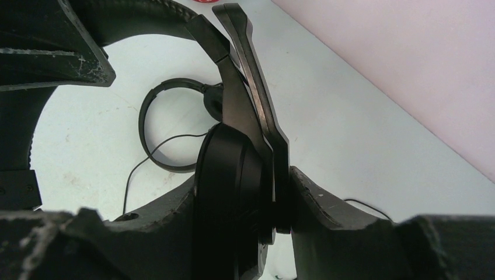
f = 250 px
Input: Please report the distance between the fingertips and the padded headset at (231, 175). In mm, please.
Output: 48mm
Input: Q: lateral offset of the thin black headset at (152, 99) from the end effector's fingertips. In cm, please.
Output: left 16.8cm
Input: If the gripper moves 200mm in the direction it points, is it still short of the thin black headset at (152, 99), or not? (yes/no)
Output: yes
